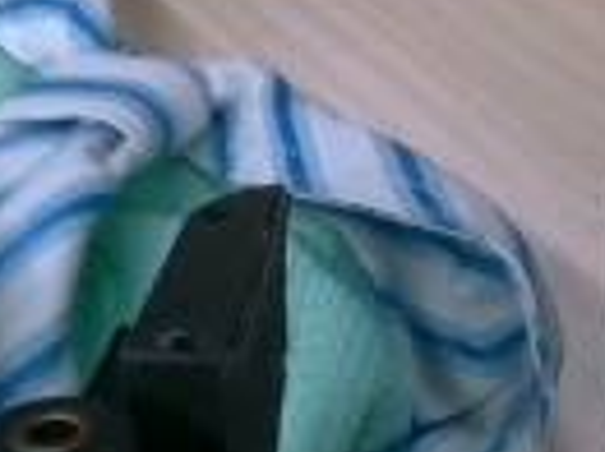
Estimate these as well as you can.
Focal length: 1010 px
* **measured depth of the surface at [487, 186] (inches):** 6
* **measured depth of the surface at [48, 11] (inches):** 7
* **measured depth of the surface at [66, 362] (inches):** 5
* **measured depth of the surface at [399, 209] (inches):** 5
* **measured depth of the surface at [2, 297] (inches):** 5
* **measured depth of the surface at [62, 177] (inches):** 5
